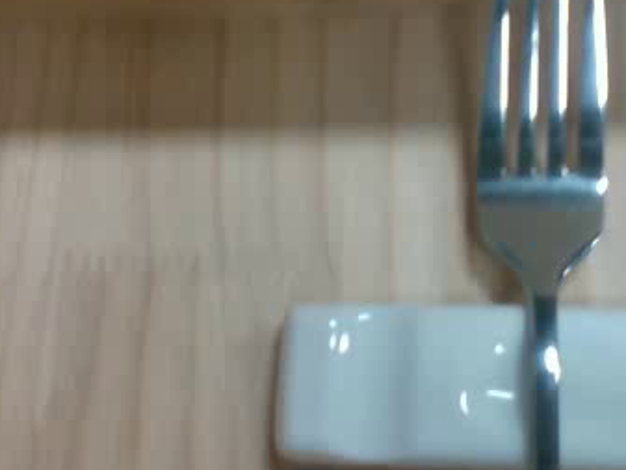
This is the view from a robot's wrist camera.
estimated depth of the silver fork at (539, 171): 244 mm
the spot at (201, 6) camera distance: 274 mm
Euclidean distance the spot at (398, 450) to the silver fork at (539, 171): 68 mm
